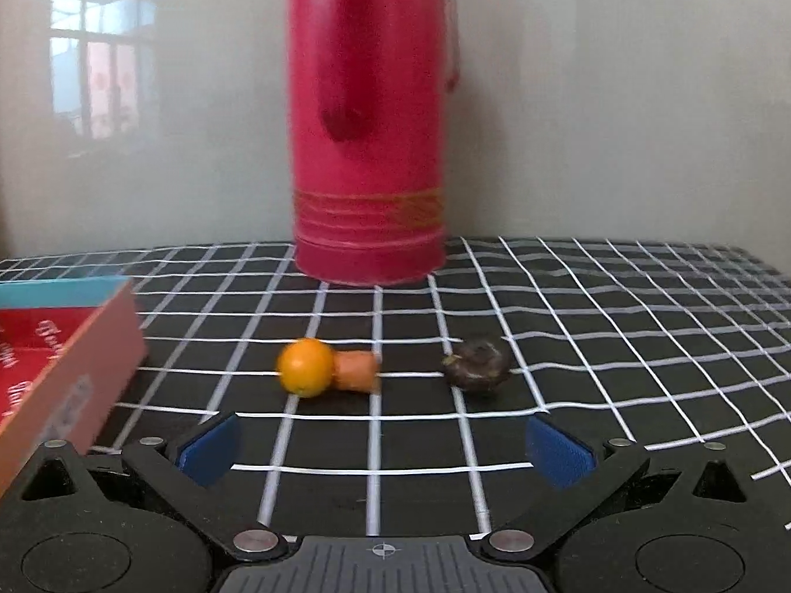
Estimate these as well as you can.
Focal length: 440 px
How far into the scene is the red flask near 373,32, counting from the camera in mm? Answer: 282
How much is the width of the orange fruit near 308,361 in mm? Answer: 32
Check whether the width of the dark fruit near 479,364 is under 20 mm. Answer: No.
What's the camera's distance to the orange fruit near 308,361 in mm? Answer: 231
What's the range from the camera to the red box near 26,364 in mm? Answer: 248
